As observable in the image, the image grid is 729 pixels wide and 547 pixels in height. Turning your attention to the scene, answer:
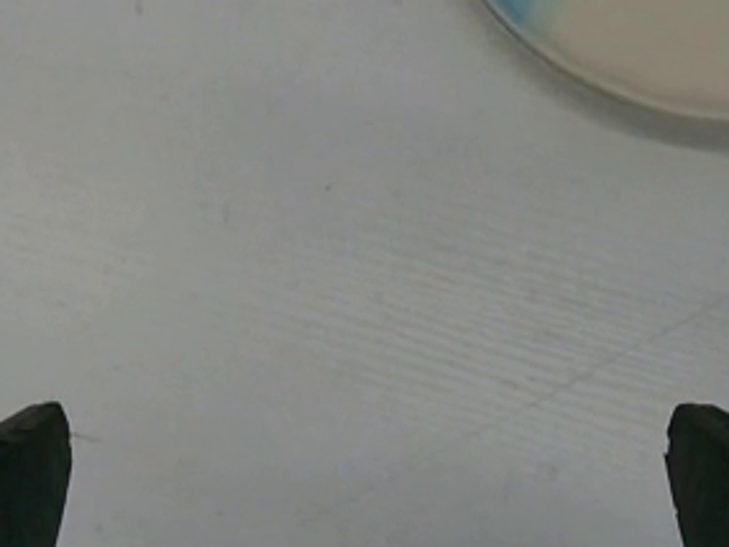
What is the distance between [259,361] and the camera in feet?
1.076

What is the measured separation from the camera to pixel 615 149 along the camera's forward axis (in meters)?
0.328

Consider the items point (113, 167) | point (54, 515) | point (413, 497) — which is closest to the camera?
point (54, 515)

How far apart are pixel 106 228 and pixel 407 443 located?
0.124m

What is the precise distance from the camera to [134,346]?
332 millimetres

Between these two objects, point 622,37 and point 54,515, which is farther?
point 622,37

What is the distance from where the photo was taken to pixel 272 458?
1.059 ft

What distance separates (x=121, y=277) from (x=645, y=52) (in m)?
0.187

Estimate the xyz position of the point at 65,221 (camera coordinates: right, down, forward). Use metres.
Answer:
(-0.101, -0.018, 0.341)

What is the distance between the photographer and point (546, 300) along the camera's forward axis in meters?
0.322

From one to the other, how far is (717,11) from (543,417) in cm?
14.3

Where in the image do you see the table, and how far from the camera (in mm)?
(57,39), 351 mm

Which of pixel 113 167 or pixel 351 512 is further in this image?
pixel 113 167

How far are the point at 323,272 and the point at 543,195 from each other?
76 mm

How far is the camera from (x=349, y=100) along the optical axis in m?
0.338

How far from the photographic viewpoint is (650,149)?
1.071 ft

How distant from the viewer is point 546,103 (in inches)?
13.07

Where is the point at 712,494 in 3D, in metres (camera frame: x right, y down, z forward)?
(0.045, 0.029, 0.129)
